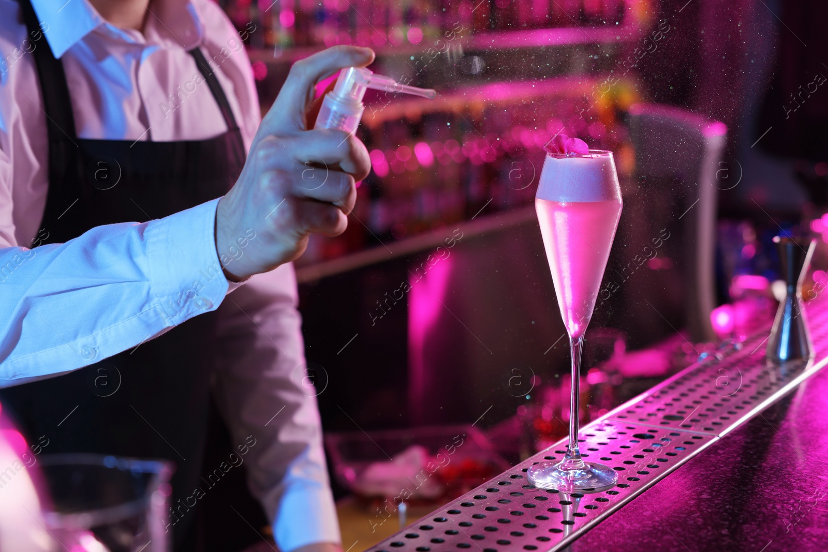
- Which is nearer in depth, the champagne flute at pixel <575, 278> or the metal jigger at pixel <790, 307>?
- the champagne flute
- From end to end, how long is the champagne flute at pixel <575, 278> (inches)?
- 9.3 in
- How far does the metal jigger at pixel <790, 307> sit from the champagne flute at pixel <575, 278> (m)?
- 0.371 m
